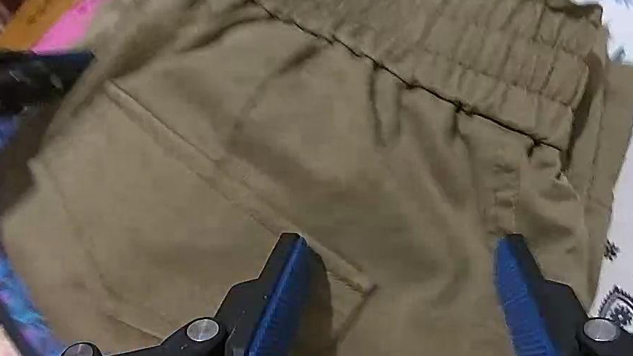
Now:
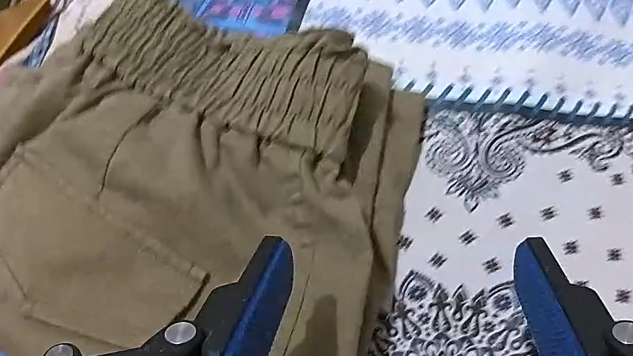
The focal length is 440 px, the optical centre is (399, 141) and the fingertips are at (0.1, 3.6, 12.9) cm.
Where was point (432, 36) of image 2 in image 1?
out of view
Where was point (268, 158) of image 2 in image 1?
[469, 135]
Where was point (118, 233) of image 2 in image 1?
[247, 217]
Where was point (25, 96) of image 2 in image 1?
[129, 21]
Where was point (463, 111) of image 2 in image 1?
out of view
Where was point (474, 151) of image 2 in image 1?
out of view
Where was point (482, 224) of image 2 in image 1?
out of view
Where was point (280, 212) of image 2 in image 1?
[477, 209]
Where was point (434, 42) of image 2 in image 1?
out of view
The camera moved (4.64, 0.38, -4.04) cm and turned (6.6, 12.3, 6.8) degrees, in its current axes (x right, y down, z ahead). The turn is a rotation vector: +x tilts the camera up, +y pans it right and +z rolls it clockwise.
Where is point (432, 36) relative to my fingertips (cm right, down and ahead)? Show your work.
In image 1: out of view, so can't triangulate
Depth ~ 24.4 cm
Right of the camera = (x - centre x) * depth / focal length = (432 - 399) * 24.4 / 440 = 1.8 cm
Down from the camera = (y - centre y) * depth / focal length = (36 - 141) * 24.4 / 440 = -5.8 cm
Offset = (right, down, depth) - fingertips = (1.8, -5.8, 24.4) - (0.1, 3.6, 12.9) = (1.7, -9.4, 11.5) cm
Would closing now pinch that exact spot? no
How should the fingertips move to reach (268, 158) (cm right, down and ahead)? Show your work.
In image 1: (469, 135)
Lens distortion: small
Without the rotation = (469, 135) rotated by (-6.6, -12.3, -6.8) degrees = (376, 183)
Parallax in x = 376 - 268 = 108 px
Pixels from centre = 376 - 399 = -23 px
Depth = (focal length * move right - pixels from centre * move ahead) / parallax = (440 * 4.64 - (-23) * (-4.04)) / 108 = (2041.6 - 92.92) / 108 = 1948.68 / 108 = 18.0 cm
Right of the camera ~ -5.6 cm
Down from the camera ~ 0.7 cm
Offset = (right, down, depth) - fingertips = (-5.6, 0.7, 18.0) - (0.1, 3.6, 12.9) = (-5.7, -2.9, 5.1) cm
Would closing now pinch that exact spot? no
